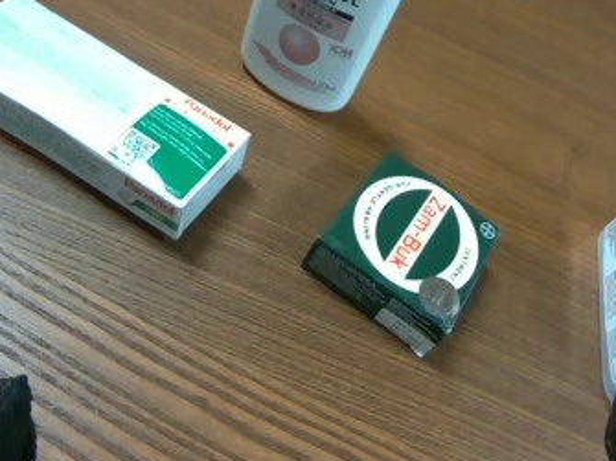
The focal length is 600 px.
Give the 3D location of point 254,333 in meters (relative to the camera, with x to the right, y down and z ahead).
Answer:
(-0.020, 0.039, 0.231)

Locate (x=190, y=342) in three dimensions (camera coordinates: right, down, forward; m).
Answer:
(-0.043, 0.040, 0.221)

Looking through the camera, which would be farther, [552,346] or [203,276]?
[552,346]

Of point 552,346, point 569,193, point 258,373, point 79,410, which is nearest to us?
point 79,410

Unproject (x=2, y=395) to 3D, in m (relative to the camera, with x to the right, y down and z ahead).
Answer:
(-0.045, 0.024, 0.090)

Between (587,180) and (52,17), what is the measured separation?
0.29m

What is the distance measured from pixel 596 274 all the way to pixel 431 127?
115 mm

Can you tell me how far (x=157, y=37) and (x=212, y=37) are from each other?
29 millimetres

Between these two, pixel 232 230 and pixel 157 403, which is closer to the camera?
pixel 157 403

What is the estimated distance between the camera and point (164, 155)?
0.23 meters

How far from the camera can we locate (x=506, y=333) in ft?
0.87

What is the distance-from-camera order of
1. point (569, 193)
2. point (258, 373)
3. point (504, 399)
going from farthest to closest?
point (569, 193) → point (504, 399) → point (258, 373)

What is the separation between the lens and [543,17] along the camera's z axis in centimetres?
43.5

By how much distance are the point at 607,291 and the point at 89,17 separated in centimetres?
28.8

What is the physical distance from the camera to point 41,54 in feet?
0.78

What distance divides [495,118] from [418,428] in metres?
0.20

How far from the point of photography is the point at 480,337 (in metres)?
0.26

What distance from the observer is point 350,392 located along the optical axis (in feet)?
0.75

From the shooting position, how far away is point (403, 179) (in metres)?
0.26

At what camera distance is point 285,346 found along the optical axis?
232 millimetres

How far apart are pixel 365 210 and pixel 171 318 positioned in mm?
87

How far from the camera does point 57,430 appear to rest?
0.19m

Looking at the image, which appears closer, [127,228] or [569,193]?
[127,228]
